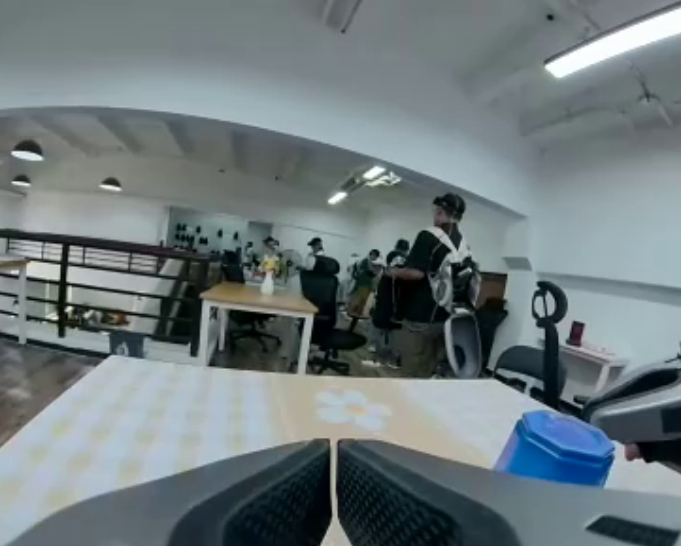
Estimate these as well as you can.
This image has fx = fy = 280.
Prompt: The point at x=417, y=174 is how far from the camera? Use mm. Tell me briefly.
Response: Relative to the camera, the point at x=417, y=174 sits at a depth of 2665 mm.

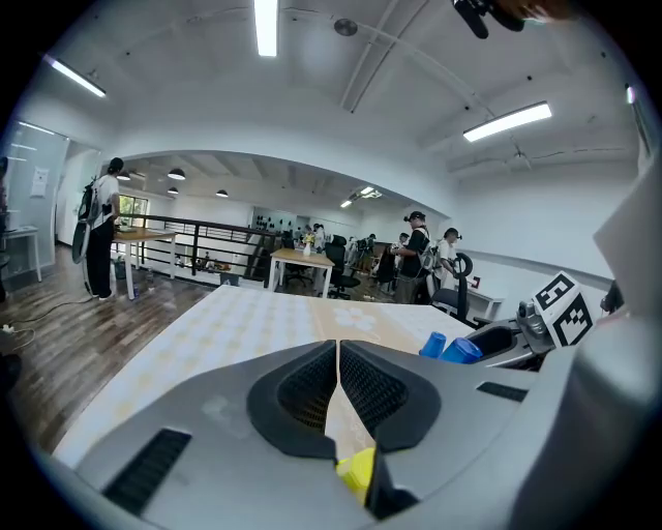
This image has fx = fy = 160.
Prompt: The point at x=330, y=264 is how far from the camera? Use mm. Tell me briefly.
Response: Relative to the camera, the point at x=330, y=264 sits at a depth of 1911 mm.

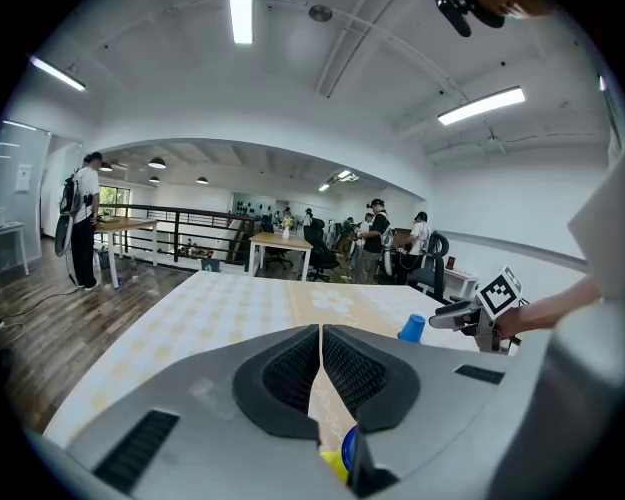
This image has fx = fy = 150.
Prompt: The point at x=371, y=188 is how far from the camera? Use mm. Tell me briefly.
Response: Relative to the camera, the point at x=371, y=188 sits at a depth of 4526 mm.

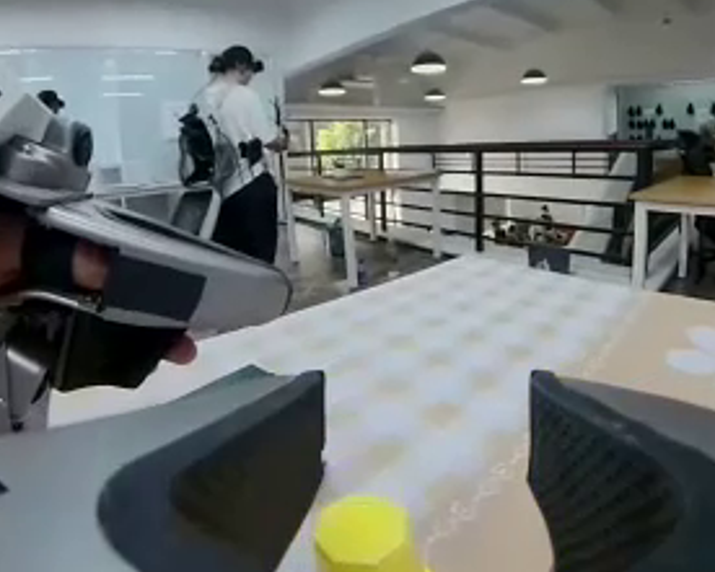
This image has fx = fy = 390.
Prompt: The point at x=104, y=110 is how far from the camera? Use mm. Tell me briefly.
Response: Relative to the camera, the point at x=104, y=110 sits at a depth of 3496 mm.

